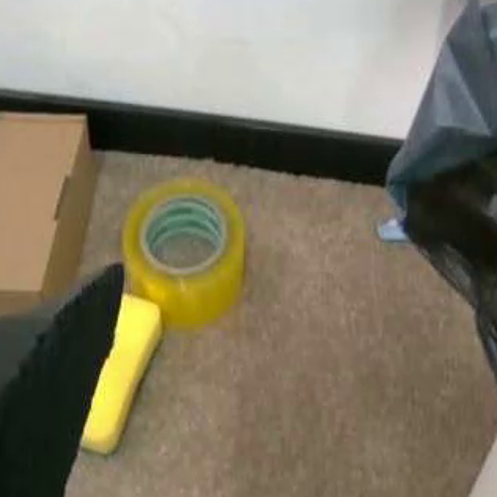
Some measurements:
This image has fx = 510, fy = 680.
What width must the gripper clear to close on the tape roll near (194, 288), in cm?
11.5 cm
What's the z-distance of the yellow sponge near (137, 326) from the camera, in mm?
457 mm
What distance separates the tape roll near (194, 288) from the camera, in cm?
47.5 cm
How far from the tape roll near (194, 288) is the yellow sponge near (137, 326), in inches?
2.3 in
